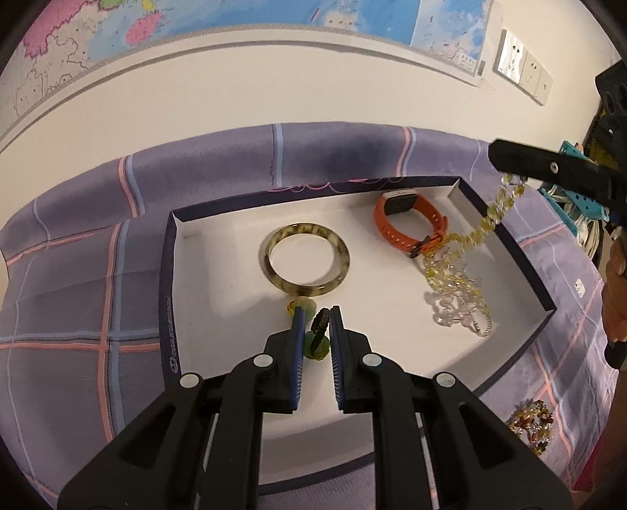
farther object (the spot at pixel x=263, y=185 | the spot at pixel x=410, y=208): spot at pixel x=263, y=185
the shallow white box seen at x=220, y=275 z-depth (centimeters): 16
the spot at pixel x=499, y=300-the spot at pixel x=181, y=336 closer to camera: spot at pixel x=181, y=336
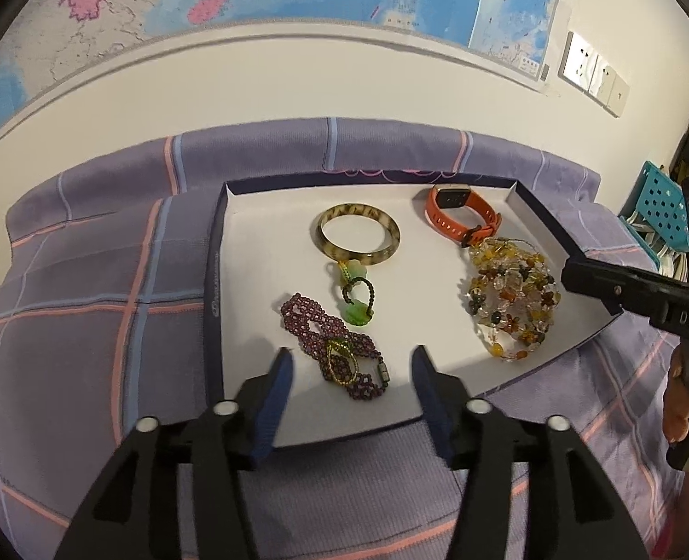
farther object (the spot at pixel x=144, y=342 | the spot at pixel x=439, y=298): spot at pixel x=439, y=298
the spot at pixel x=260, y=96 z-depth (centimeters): 23
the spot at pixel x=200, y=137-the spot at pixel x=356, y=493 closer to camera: spot at pixel x=356, y=493
